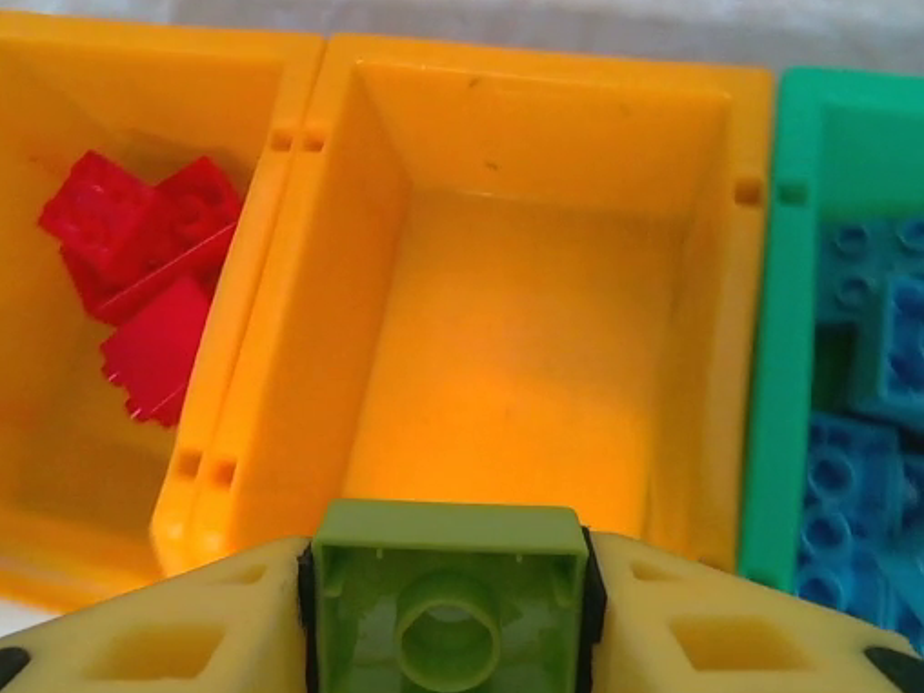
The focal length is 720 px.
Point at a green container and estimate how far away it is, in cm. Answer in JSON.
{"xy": [870, 144], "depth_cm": 18.3}
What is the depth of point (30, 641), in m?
0.065
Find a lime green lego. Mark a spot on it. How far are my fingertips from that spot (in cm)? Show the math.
Where the fingertips would meet: pixel (449, 572), depth ≈ 9.3 cm
Lime green lego: pixel (450, 602), depth ≈ 8.1 cm
Ahead = object depth − fingertip depth = 8.1 − 9.3 = -1.2 cm
Right of the fingertips ≈ 0.0 cm
Down from the fingertips ≈ -0.1 cm
Total distance = √(ahead² + right² + down²) = √((-1.2)² + 0.0² + (-0.1)²) = 1.2 cm
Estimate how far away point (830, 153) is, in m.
0.189
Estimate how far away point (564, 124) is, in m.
0.205
